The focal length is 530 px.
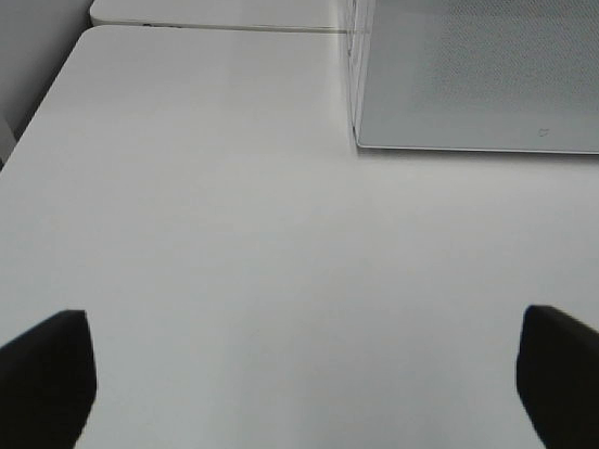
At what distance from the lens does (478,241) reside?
1.134 ft

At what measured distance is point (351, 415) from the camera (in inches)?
11.16

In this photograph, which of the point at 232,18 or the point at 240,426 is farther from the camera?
the point at 232,18

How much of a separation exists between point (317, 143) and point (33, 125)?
0.785ft

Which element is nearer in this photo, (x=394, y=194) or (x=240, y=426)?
(x=240, y=426)

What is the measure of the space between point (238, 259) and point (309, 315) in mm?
63

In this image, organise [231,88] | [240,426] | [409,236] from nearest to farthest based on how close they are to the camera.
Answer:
[240,426], [409,236], [231,88]

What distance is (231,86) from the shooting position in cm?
48.6

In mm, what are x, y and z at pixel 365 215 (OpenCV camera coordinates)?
(46, -6, 373)

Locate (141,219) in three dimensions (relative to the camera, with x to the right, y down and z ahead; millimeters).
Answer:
(-111, -4, 379)

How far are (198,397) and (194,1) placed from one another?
46.9 centimetres

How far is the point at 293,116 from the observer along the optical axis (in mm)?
452

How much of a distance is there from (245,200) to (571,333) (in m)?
0.300

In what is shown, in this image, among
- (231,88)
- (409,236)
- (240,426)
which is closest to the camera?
(240,426)

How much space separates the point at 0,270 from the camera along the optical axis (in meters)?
0.356

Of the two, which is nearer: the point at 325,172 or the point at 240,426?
the point at 240,426

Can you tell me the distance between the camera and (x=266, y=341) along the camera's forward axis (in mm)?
313

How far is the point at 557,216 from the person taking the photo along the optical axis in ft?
1.193

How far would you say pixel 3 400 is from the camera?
0.291 feet

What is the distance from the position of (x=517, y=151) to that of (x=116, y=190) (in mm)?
298

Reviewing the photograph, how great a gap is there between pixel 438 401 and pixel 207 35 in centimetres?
42.8

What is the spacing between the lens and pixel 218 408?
290 millimetres

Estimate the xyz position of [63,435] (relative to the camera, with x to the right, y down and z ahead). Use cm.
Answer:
(-4.6, 4.1, 10.9)
